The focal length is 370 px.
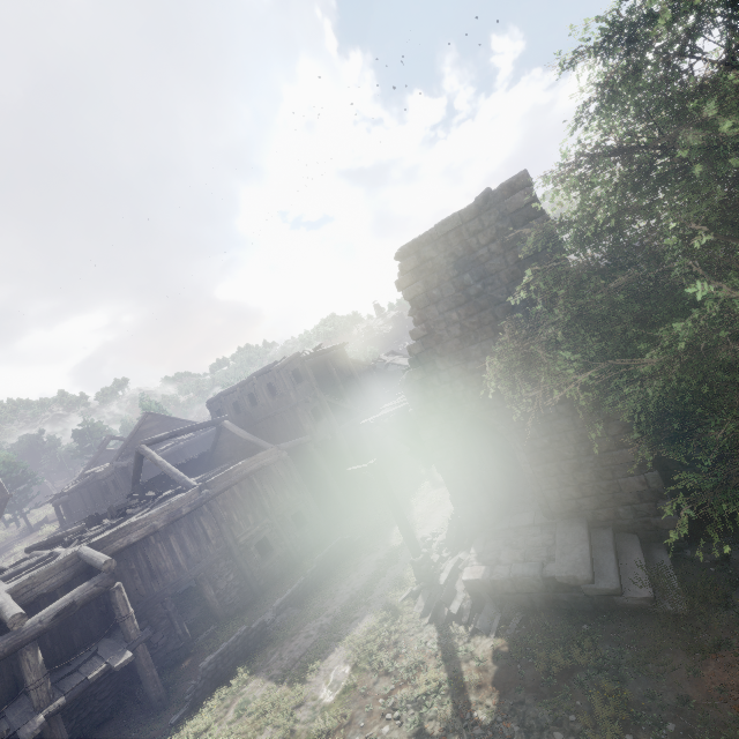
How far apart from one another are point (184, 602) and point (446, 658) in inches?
609

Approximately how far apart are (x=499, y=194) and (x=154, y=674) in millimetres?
18112

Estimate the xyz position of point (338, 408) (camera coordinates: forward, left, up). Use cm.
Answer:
(2920, 242, -306)

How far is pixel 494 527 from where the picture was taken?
12445 millimetres

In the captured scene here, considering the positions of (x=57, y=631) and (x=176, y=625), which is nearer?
(x=57, y=631)

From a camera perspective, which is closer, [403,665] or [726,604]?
[726,604]

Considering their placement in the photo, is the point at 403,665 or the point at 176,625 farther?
the point at 176,625

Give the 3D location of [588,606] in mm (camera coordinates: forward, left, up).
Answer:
(9266, -5487, -5950)

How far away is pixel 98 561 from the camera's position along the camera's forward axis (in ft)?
39.9

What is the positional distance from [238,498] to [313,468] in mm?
9167

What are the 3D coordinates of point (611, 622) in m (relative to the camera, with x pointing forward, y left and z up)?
(8.70, -5.69, -5.96)

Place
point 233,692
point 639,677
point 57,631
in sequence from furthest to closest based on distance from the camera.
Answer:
point 57,631 > point 233,692 > point 639,677

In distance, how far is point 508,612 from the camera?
10.0 metres

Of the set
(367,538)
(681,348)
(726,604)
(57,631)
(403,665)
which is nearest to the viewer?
(681,348)

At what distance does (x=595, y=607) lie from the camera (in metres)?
9.19

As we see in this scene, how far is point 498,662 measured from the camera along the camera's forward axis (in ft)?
28.8

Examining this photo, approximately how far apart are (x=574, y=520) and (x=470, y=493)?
10.1 ft

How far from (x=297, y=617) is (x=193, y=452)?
26.1 m

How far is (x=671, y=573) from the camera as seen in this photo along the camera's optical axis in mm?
8859

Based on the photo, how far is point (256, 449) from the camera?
71.7ft

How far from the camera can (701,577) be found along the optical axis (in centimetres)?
846

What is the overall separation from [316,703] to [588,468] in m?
9.68

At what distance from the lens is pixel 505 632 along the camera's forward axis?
9.57 meters
